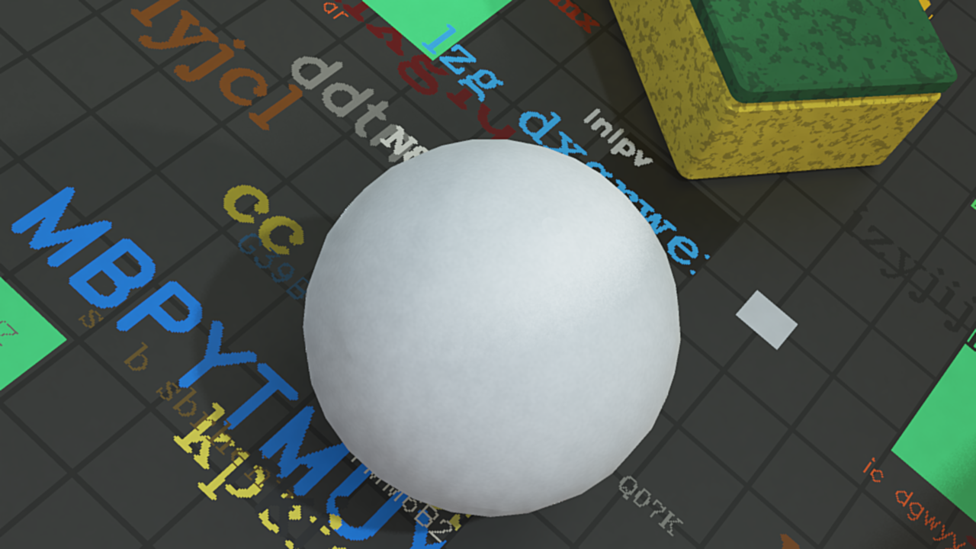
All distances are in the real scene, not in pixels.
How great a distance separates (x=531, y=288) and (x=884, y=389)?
12.6cm

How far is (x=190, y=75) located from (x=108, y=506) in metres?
0.100

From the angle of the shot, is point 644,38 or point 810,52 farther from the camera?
point 644,38

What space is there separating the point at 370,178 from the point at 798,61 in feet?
0.318

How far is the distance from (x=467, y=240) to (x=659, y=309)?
0.036 meters

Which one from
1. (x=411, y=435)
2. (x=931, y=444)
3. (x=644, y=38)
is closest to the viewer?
(x=411, y=435)

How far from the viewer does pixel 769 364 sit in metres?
0.308

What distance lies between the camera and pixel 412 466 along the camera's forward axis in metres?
0.230

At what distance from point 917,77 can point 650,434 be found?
0.103 m

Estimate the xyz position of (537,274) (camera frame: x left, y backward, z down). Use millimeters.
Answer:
(-8, -220, 0)

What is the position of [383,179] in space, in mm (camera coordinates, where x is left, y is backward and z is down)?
(18, -242, -16)

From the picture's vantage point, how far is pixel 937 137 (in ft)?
1.184

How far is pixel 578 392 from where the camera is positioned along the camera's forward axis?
222 mm

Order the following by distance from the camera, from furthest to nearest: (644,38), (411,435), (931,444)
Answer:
(644,38)
(931,444)
(411,435)

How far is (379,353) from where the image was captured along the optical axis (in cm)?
22.4

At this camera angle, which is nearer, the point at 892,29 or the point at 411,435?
the point at 411,435

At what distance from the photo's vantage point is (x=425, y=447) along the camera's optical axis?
226 millimetres

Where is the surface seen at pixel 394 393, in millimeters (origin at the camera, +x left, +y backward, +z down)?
(15, -224, 19)

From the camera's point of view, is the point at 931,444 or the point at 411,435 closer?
the point at 411,435

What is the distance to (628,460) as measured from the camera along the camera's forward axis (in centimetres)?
28.5

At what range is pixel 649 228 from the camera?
0.799 feet

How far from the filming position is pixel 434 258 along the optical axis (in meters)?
0.222
